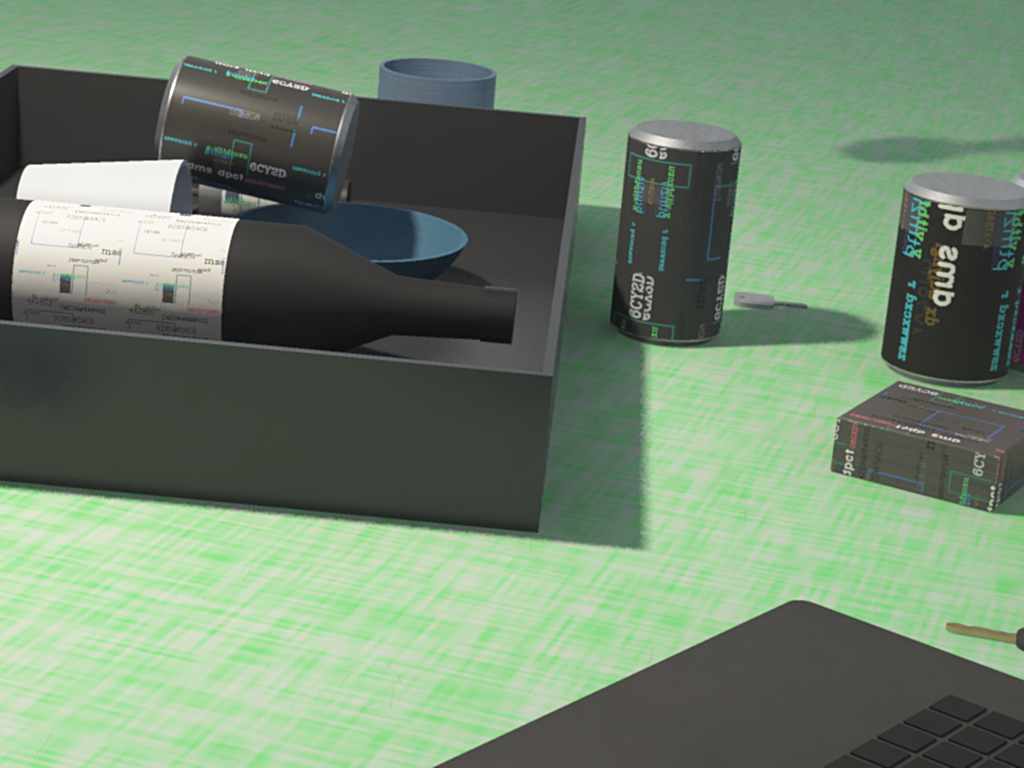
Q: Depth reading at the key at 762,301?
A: 1.5 m
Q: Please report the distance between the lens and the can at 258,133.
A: 1.4 m
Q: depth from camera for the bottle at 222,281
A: 1.2 m
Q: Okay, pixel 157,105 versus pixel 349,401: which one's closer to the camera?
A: pixel 349,401
